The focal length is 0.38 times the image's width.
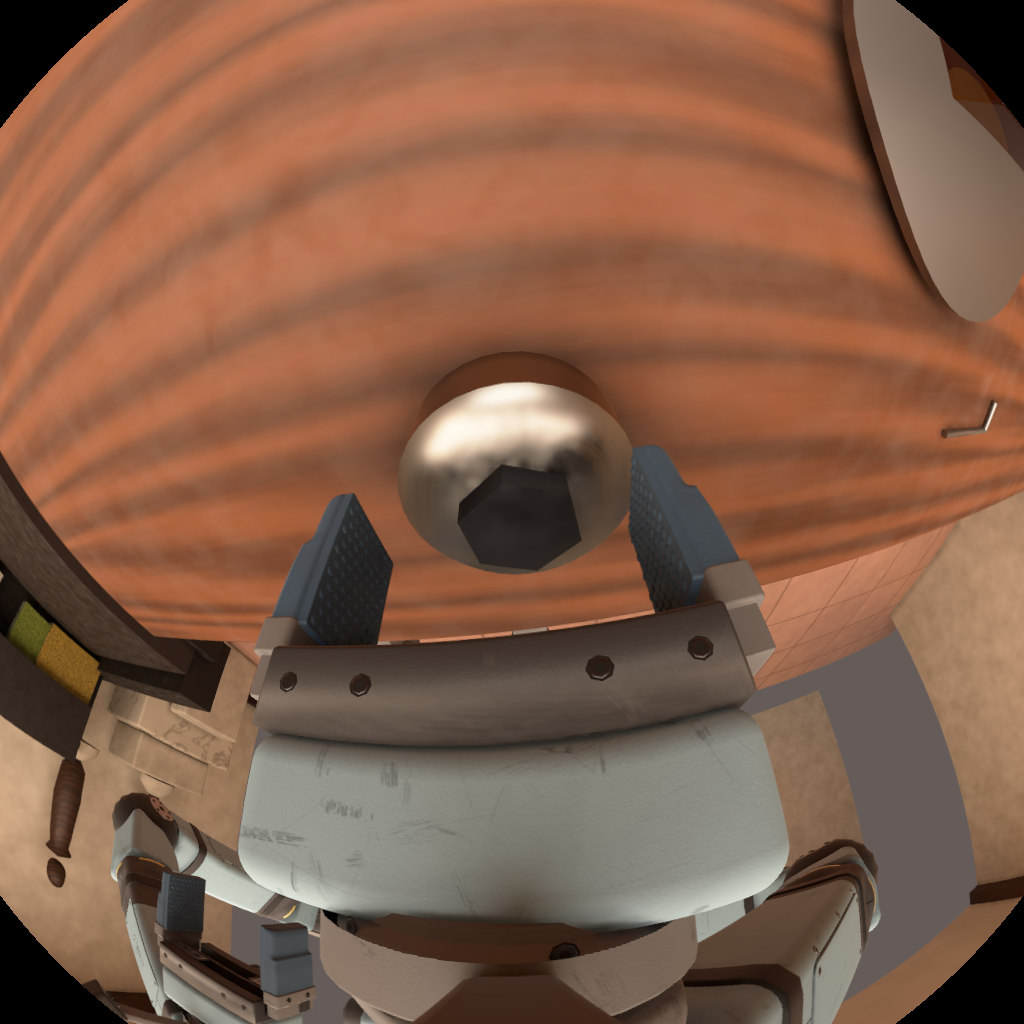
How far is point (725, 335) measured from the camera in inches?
5.62

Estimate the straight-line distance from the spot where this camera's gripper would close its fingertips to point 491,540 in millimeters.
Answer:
14

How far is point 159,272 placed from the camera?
3.96 inches

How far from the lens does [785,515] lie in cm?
22.1

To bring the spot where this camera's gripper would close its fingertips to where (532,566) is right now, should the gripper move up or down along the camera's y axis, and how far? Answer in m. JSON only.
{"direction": "down", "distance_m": 0.022}

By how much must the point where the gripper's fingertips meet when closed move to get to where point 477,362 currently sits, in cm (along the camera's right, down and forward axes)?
(-0.9, -6.0, 1.6)

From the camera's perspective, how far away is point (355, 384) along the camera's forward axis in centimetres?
15.5

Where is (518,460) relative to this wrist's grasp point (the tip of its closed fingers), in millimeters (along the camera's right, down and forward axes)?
(7, -18, 3)

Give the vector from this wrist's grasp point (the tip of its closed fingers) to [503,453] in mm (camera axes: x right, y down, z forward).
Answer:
(2, -20, 1)

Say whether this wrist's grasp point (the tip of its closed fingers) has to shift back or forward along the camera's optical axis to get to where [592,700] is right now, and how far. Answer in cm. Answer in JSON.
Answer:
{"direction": "back", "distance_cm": 7.6}

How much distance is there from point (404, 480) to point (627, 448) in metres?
0.09

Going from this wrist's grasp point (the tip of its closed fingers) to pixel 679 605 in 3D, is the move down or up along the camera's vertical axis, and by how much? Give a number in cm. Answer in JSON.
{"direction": "down", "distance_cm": 2.3}

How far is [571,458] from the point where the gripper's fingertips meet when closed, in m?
0.03

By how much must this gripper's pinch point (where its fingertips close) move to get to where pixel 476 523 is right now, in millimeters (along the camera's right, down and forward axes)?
(-8, 4, 6)

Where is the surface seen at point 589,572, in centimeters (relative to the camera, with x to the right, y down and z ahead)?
(5.1, 4.0, 24.8)

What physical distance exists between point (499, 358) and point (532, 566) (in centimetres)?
8.4

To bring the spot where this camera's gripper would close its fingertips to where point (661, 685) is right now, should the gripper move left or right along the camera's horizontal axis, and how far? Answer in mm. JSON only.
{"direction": "right", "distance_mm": 29}

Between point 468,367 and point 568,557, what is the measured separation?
3.65 inches

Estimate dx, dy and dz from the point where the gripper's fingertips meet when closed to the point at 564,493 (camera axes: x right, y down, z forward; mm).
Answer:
(23, -6, 0)

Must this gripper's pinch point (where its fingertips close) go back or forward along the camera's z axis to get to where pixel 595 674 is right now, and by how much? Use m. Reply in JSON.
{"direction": "back", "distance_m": 0.073}
